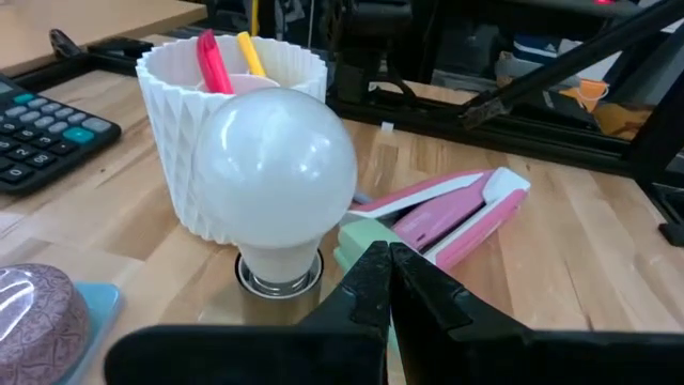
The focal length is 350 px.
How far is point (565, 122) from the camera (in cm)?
48.1
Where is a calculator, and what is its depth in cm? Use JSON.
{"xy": [53, 135], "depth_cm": 31.2}
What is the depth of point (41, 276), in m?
0.17
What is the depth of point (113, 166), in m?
0.32
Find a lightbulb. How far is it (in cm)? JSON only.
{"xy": [274, 164], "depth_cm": 11.0}
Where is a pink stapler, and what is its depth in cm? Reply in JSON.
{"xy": [445, 213], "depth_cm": 27.5}
